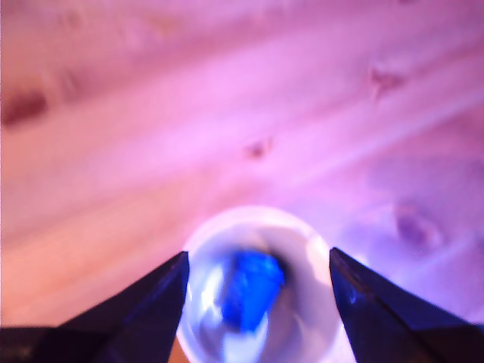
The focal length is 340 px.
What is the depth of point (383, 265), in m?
0.254
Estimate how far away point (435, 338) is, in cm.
6.4
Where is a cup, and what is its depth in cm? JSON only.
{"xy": [257, 216], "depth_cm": 17.7}
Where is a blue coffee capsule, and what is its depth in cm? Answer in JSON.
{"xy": [252, 290], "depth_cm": 20.5}
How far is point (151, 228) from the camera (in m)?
0.250
